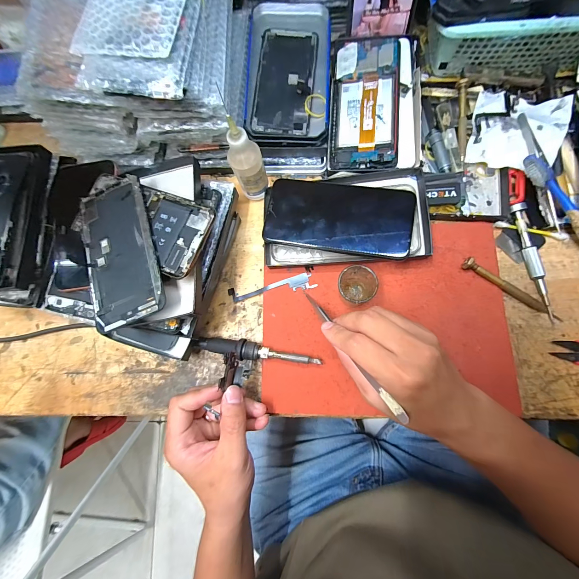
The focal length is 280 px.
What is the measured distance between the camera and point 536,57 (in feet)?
1.022

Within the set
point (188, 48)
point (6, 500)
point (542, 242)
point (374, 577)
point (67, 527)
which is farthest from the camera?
point (67, 527)

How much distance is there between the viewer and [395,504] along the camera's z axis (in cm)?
32.3

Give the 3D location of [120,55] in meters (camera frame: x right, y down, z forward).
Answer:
(-0.135, -0.186, 0.224)

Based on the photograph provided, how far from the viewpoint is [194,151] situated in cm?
32.6

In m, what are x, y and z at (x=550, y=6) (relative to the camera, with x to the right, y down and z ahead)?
(0.251, -0.272, 0.271)

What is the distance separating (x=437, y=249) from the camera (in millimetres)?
307

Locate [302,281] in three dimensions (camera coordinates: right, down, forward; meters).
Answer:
(0.014, -0.009, 0.314)

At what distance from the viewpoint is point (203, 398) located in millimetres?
256

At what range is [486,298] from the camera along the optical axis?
0.957 ft

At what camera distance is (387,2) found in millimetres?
314

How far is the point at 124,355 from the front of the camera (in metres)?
0.321

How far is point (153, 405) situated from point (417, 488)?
1.058 ft

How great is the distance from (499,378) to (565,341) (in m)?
0.080

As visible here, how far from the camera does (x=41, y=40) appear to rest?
0.249 meters

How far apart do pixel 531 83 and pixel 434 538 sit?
0.503 metres

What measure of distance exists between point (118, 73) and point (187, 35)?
6.4cm

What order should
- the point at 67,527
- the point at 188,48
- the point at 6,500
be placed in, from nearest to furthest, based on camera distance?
1. the point at 188,48
2. the point at 6,500
3. the point at 67,527

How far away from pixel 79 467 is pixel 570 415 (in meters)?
1.255

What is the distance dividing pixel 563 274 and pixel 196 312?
1.241ft

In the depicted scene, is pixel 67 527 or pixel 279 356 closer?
pixel 279 356

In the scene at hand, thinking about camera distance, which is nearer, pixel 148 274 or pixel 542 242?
pixel 148 274

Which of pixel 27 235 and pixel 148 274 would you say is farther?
pixel 27 235
